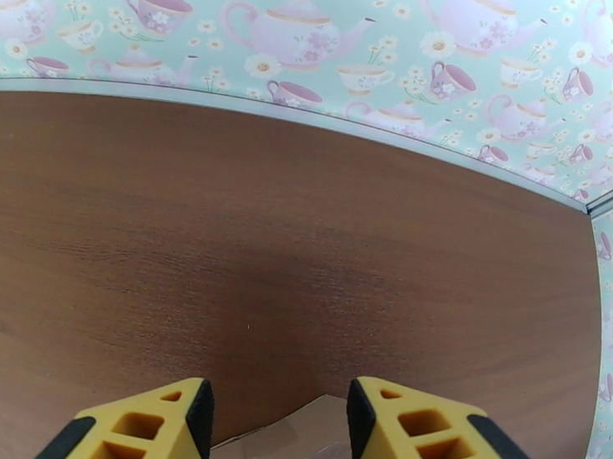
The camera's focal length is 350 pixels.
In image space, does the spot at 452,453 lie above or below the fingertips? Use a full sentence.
In the camera image, the spot at 452,453 is below the fingertips.

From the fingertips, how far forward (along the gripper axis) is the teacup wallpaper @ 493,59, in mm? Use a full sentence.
The forward distance from the fingertips along the gripper's pointing direction to the teacup wallpaper @ 493,59 is 281 mm.

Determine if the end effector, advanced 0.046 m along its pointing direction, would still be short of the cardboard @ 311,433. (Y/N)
Y

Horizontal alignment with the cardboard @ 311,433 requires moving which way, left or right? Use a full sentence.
To center on the cardboard @ 311,433, the arm must translate right.

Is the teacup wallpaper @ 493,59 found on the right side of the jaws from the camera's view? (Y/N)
Y

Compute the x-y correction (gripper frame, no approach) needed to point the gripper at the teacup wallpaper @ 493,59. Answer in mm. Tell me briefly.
You'd move 226 mm right and 100 mm up.

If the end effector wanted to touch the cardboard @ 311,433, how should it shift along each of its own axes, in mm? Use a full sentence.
The gripper should go 24 mm right, 218 mm down and 93 mm forward.

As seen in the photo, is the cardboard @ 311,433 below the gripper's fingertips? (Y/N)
Y.

